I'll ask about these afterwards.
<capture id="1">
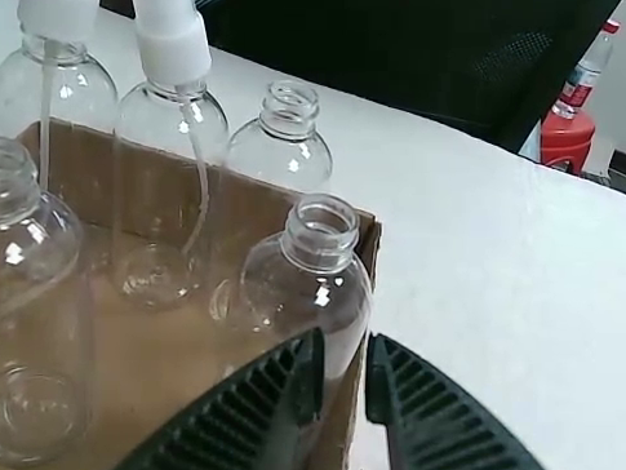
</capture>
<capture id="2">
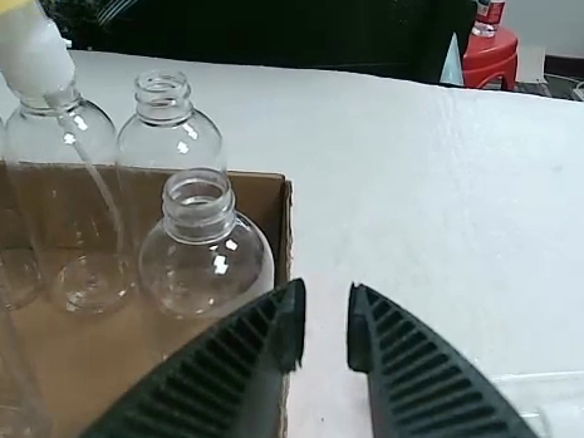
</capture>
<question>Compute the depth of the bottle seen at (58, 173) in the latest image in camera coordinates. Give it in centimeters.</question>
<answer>Estimated at 22.1 centimetres.</answer>
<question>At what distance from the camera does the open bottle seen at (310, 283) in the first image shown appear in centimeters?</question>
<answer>15.2 centimetres.</answer>
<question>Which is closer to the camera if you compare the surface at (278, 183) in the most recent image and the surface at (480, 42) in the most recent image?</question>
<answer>It looks like the surface at (278, 183) in the most recent image is nearer.</answer>
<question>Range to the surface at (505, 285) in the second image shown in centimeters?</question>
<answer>I'd say 28.5 centimetres.</answer>
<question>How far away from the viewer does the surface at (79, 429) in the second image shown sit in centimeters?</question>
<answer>22.0 centimetres.</answer>
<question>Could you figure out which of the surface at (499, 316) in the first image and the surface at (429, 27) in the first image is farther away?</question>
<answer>The surface at (429, 27) in the first image is the farther one.</answer>
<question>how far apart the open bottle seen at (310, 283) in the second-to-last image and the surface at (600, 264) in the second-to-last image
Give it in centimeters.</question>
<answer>Looks like 28.0 centimetres.</answer>
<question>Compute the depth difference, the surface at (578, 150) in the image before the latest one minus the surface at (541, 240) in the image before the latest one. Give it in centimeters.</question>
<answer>Something like 104.5 centimetres.</answer>
